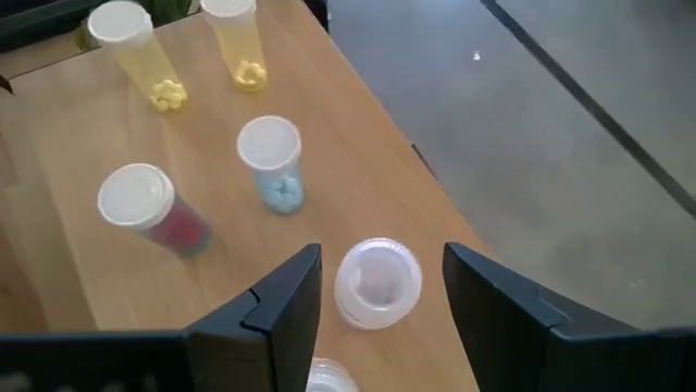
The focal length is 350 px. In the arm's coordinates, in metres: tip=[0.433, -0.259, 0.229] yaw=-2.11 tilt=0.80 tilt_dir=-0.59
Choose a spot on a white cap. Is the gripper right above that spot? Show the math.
White cap: at (381, 277)
Spot straight below the gripper: (379, 275)
Offset right in the picture ≈ 0.001 m
Offset up in the picture ≈ -0.001 m
Picture right, in the arm's axes = (cos(yaw), sin(yaw)) = (cos(-2.11), sin(-2.11)) = (-0.513, -0.858)
Picture up, in the arm's axes = (-sin(yaw), cos(yaw)) = (0.858, -0.513)
Move = offset right × picture right + offset up × picture up = 0.001 × (-0.513, -0.858) + (-0.001) × (0.858, -0.513) = (-0.001, 0.000) m
Goal = tip + move = (0.433, -0.259) + (-0.001, 0.000) = (0.432, -0.259) m
Distance to move = √((-0.001)² + 0.000²) = 0.001 m
Lined up (within 0.02 m)? 0.001 < 0.02, so yes
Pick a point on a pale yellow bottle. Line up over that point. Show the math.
Pale yellow bottle: at (120, 22)
Spot straight below the gripper: (379, 275)
Offset right in the picture ≈ -0.123 m
Offset up in the picture ≈ 0.115 m
Picture right, in the arm's axes = (cos(yaw), sin(yaw)) = (cos(-2.11), sin(-2.11)) = (-0.513, -0.858)
Picture up, in the arm's axes = (-sin(yaw), cos(yaw)) = (0.858, -0.513)
Move = offset right × picture right + offset up × picture up = -0.123 × (-0.513, -0.858) + 0.115 × (0.858, -0.513) = (0.162, 0.047) m
Goal = tip + move = (0.433, -0.259) + (0.162, 0.047) = (0.595, -0.212) m
Distance to move = √(0.162² + 0.047²) = 0.169 m
Already lined up (within 0.02 m)? 0.169 ≥ 0.02, so no
